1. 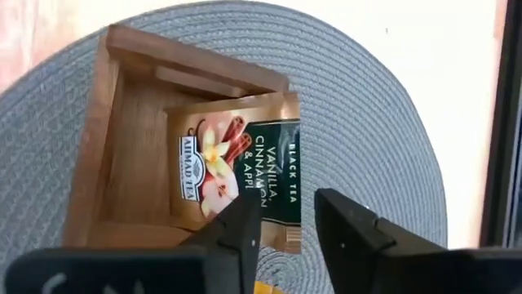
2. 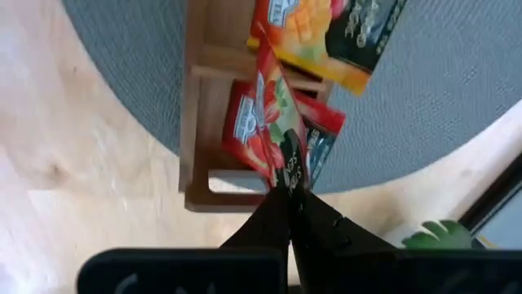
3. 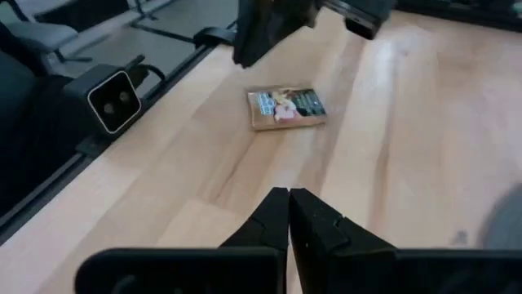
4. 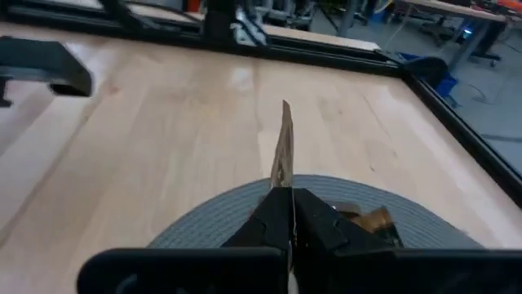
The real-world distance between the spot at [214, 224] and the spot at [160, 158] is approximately 9.2 cm.
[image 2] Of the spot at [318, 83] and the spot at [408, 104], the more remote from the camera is the spot at [408, 104].
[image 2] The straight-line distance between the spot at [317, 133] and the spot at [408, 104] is 12.9 cm.
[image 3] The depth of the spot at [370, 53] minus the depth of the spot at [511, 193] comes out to 14.0 cm.
